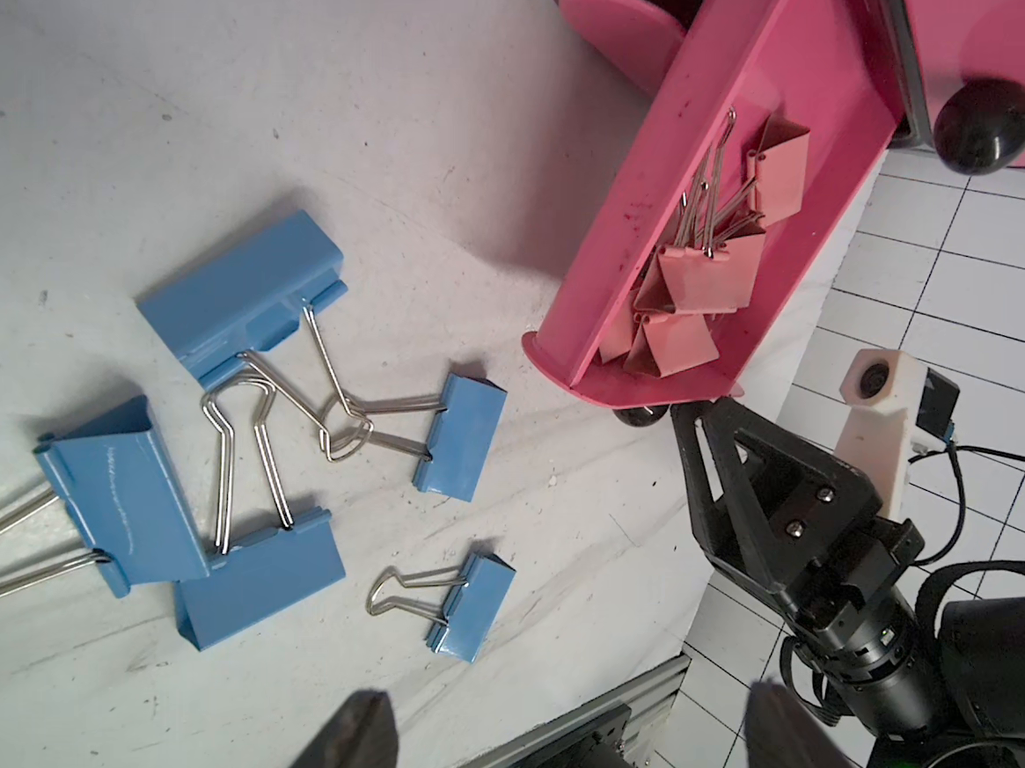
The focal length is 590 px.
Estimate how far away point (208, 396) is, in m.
0.182
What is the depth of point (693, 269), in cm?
25.7
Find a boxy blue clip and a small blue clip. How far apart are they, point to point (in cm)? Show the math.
Boxy blue clip: at (234, 303), depth ≈ 16.8 cm
Small blue clip: at (105, 465), depth ≈ 15.6 cm
Difference in the image plane ≈ 5.0 cm
Depth difference = 16.8 − 15.6 = 1.2 cm
Straight-line distance = √(difference in the image plane² + depth difference²) = √(5.0² + 1.2²) = 5.1 cm
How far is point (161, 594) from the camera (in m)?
0.192
